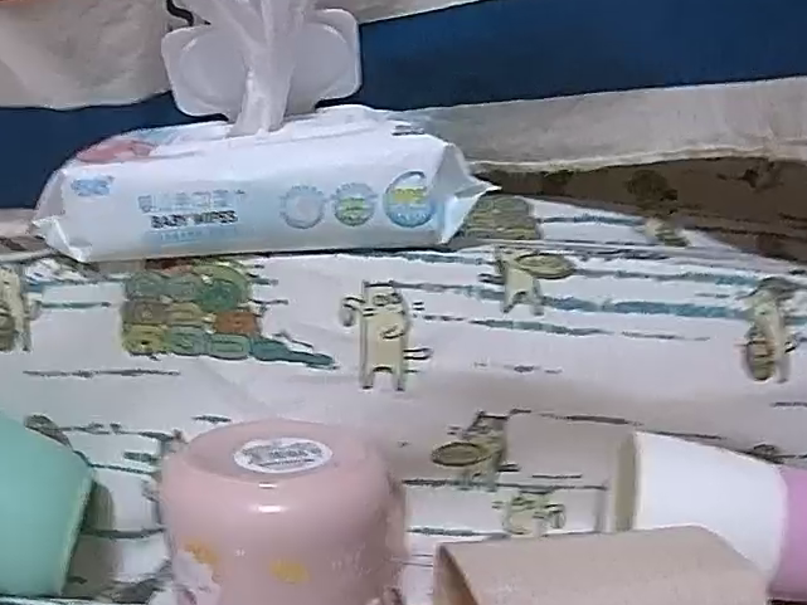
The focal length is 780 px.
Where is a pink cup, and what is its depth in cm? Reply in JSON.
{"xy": [277, 515], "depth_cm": 23.8}
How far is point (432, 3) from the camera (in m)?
0.393
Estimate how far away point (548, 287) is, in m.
0.370
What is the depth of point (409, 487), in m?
0.393
